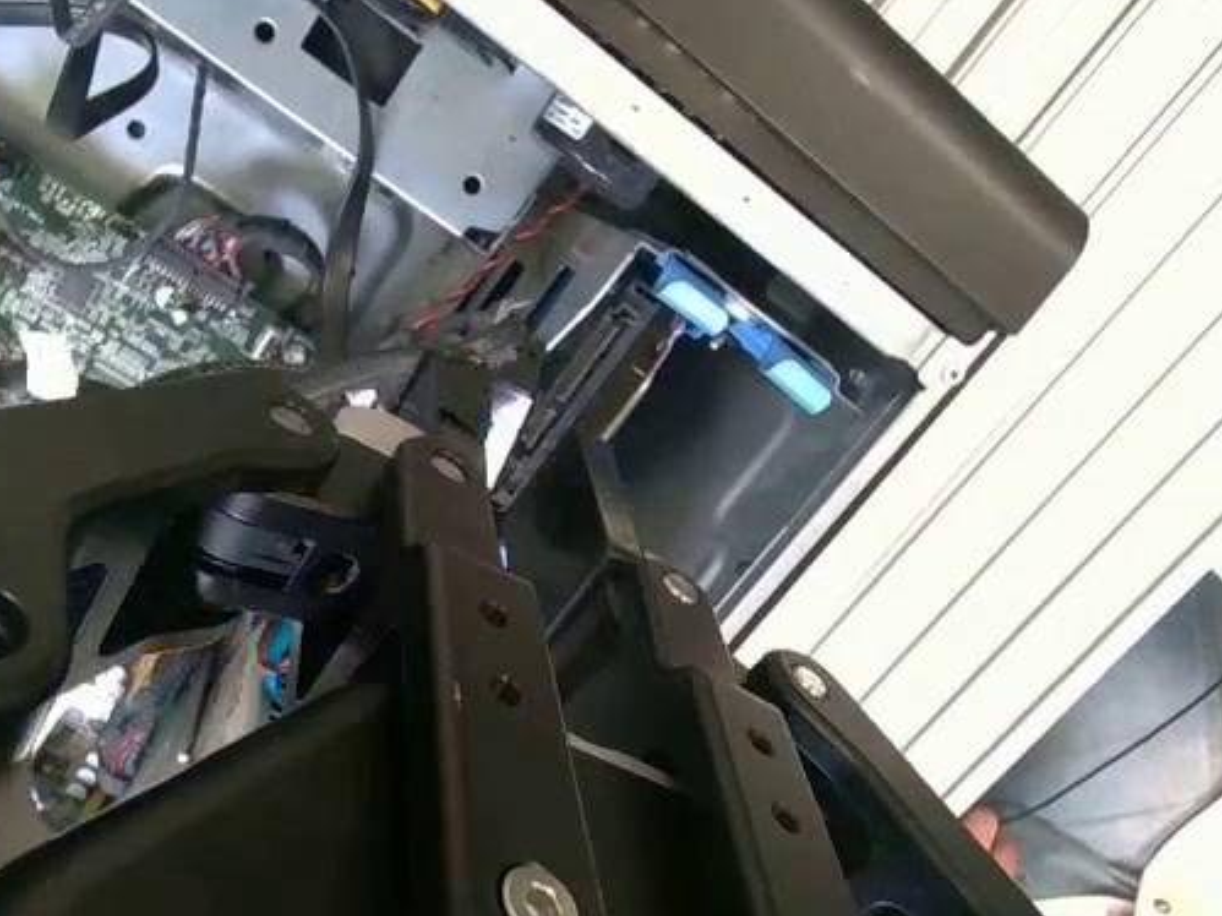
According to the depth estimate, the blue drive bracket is 7.9 inches from the camera.
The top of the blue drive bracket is 6.2 inches above the table.
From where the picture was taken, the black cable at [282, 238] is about 12.4 inches away.
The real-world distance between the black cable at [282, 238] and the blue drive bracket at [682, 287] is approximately 6.3 inches.
